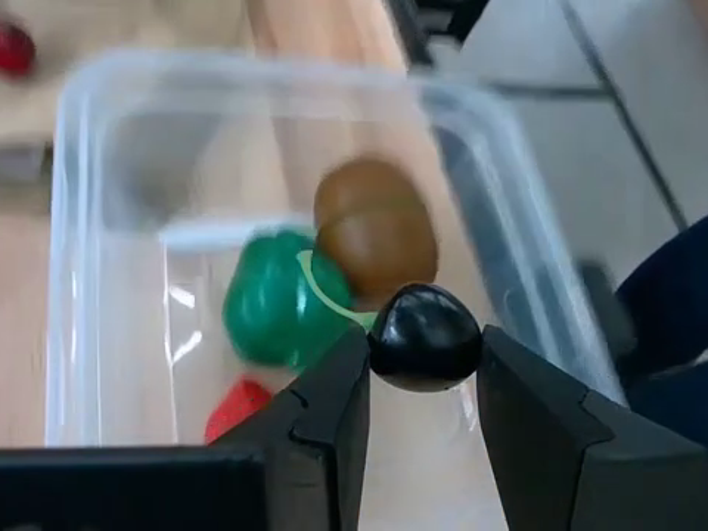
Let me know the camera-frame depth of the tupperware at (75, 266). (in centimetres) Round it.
13 centimetres
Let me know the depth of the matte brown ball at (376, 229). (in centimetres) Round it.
19 centimetres
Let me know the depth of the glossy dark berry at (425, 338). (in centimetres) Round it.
10 centimetres
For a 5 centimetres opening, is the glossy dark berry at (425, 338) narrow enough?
yes
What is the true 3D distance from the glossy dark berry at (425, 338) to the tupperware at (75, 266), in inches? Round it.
4 inches
